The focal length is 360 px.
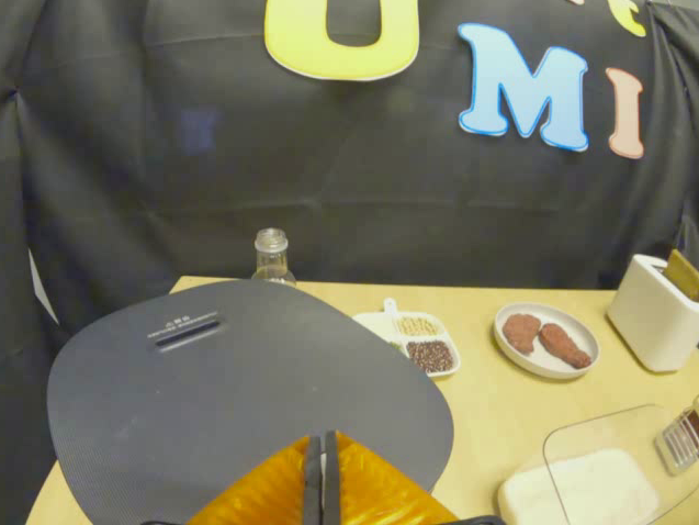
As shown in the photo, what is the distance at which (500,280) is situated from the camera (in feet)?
2.868

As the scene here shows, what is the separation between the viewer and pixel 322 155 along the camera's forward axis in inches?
25.84

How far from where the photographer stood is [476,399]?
42.2 centimetres

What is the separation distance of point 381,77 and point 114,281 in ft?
2.399

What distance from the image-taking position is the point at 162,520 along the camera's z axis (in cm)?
10.4

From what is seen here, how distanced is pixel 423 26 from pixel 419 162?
349 millimetres

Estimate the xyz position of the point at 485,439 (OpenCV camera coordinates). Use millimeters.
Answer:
(170, 239, 351)

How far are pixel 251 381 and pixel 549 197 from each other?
2.828 feet

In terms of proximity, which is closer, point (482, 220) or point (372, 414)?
point (372, 414)

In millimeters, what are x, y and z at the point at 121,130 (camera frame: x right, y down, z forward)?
(-436, -302, 532)

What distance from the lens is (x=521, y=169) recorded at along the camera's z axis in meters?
0.736

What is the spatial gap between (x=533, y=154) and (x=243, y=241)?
70.8 cm

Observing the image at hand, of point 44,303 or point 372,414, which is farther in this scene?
point 44,303

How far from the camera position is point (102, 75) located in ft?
1.528

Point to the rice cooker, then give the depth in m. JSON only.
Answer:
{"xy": [234, 391], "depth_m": 0.193}

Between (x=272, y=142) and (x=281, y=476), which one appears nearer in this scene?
(x=281, y=476)

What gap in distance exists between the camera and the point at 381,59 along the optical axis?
1.921ft

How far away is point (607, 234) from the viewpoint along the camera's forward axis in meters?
0.864
